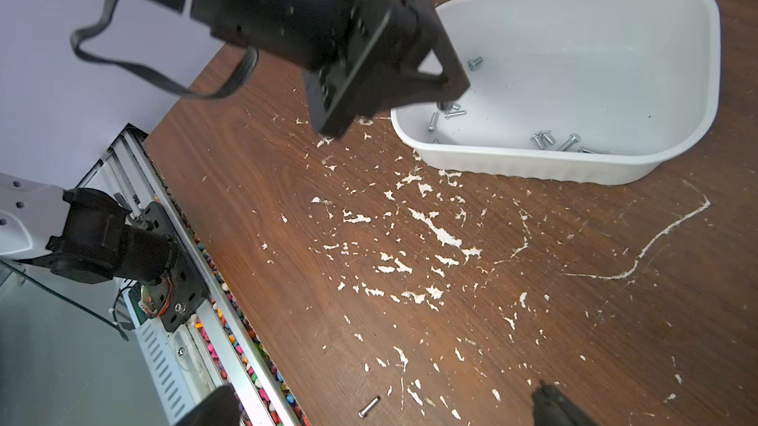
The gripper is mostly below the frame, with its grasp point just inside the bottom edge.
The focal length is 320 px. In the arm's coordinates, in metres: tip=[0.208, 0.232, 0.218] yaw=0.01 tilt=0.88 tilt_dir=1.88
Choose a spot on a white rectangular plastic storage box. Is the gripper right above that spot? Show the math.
White rectangular plastic storage box: at (600, 55)
Going straight down, the gripper lands at: (465, 372)
Error right in the image ≈ 0.155 m
Error up in the image ≈ 0.274 m
Image right, in the arm's axes = (cos(yaw), sin(yaw)) = (cos(0.01), sin(0.01)) = (1.000, 0.010)
Image up, in the arm's axes = (-sin(yaw), cos(yaw)) = (-0.010, 1.000)
Move = error right * image right + error up * image up = 0.155 * (1.000, 0.010) + 0.274 * (-0.010, 1.000) = (0.152, 0.276) m
Target = tip + move = (0.208, 0.232) + (0.152, 0.276) = (0.360, 0.508) m
Distance to move = sqrt(0.152^2 + 0.276^2) = 0.315 m
Lined up (within 0.02 m)? 0.315 >= 0.02, so no
